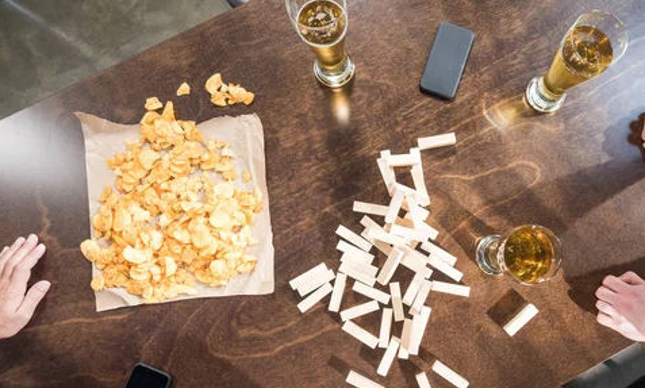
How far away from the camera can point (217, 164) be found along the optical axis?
152 cm

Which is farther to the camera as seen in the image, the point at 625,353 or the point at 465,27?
the point at 625,353

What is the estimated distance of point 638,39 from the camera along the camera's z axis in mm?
1571

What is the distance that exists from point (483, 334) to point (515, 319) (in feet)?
0.31

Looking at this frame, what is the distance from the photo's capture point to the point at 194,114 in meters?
1.55

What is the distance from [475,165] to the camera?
60.3 inches

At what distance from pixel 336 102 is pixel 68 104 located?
2.61 ft

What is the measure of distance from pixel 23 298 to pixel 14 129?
19.8 inches

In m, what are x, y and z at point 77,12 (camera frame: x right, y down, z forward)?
(-1.29, -0.96, 2.75)

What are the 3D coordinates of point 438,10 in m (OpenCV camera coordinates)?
(0.34, -0.54, 1.59)

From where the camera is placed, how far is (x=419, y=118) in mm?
1549

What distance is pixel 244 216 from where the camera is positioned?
1.48 m

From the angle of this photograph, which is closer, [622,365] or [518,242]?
[518,242]

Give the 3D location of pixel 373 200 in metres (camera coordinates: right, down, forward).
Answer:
(0.15, 0.02, 1.52)

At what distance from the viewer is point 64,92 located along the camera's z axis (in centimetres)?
154

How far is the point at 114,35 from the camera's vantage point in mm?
2739

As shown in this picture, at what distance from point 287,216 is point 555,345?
807mm

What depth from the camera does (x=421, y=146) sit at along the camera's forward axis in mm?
1531

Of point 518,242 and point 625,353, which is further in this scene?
point 625,353

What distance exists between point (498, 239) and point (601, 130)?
44 centimetres

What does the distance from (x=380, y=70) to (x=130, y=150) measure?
30.3 inches
